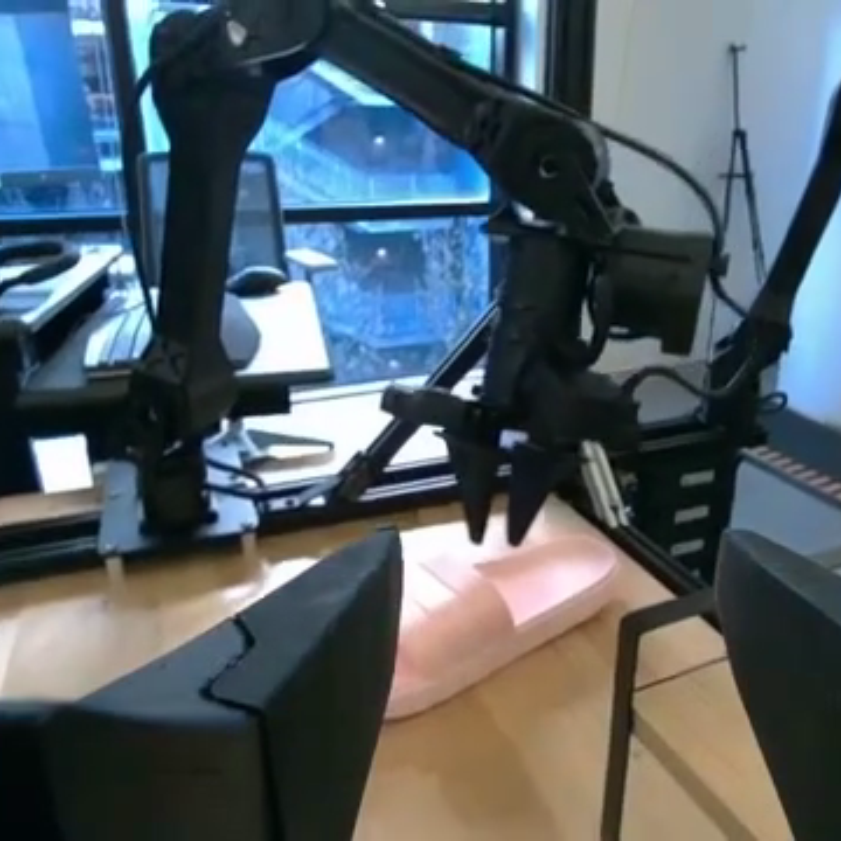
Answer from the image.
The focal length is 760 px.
the wide pink strap @ (x=454, y=610) in-plane TCP correction (cm; count right and down as positive): [-4, 22]
the wide pink strap @ (x=454, y=610) approach depth from the jaw tips (cm): 32
